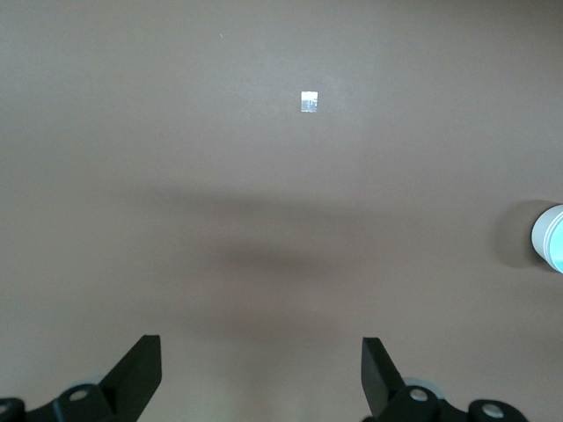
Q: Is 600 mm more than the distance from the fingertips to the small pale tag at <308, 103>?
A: Yes.
